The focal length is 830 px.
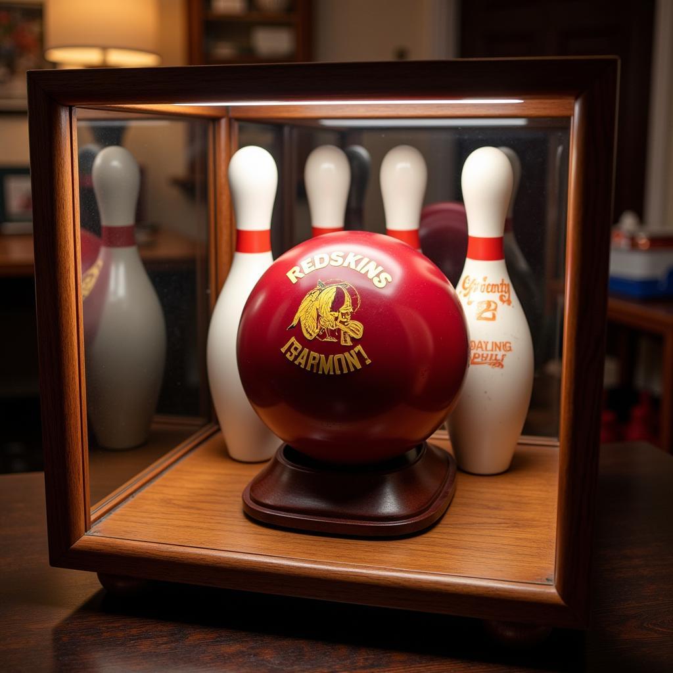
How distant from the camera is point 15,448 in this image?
2.35 meters

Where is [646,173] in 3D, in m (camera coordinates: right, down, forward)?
(1.14, -0.60, 3.05)

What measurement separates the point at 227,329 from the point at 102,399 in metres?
0.16

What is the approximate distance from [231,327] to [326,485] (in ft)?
0.71

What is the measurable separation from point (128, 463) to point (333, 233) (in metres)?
0.29

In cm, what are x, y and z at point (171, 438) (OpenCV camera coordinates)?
(-18, 11, 88)

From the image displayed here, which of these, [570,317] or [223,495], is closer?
[570,317]

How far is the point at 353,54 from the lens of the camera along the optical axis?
371 cm

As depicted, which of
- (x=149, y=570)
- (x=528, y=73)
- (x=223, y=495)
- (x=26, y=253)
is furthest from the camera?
(x=26, y=253)

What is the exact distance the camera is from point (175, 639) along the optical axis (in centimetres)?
63

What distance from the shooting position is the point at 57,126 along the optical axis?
0.63m

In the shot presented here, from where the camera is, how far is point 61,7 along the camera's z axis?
8.89ft

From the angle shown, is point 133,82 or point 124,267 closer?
point 133,82

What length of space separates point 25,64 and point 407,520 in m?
3.50

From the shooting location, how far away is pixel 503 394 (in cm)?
81

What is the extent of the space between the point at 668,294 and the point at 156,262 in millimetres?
1759

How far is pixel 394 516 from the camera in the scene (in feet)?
2.24

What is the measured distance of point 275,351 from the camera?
67cm

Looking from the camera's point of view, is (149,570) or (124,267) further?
(124,267)

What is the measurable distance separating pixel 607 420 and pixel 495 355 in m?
1.30

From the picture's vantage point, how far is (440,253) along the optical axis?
34.7 inches

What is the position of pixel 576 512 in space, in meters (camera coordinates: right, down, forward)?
(0.16, 0.12, 0.57)

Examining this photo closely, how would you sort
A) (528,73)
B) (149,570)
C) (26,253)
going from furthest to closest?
(26,253)
(149,570)
(528,73)
